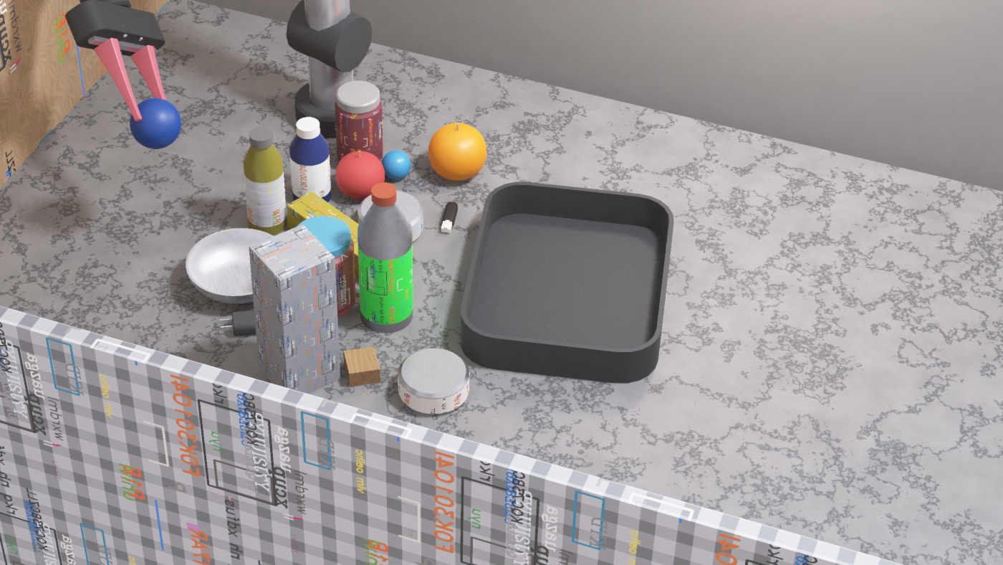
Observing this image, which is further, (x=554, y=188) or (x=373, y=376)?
(x=554, y=188)

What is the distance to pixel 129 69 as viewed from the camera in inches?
110.00

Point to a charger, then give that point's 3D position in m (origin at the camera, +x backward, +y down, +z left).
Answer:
[241,323], at (-2.371, 0.051, 0.320)

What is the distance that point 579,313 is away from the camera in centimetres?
242.3

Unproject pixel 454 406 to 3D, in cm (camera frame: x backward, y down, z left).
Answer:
(-228.7, 14.6, 5.6)

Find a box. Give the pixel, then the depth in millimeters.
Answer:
(295, 310), 2214 millimeters

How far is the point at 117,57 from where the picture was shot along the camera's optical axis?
236.5 cm

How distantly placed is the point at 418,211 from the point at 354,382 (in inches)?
11.72

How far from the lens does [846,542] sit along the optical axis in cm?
215.7

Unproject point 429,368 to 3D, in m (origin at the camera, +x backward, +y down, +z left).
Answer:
(-2.298, 0.102, 0.086)

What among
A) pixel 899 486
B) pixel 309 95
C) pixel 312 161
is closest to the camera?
pixel 899 486

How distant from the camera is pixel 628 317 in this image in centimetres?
242.0

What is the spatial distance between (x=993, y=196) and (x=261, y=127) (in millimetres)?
991

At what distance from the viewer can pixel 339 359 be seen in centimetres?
230.9

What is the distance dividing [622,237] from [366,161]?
353 mm

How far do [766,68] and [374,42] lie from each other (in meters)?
0.611

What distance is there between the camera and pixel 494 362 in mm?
2341

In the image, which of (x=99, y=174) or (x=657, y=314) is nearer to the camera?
(x=657, y=314)

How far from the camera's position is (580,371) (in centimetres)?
233.1
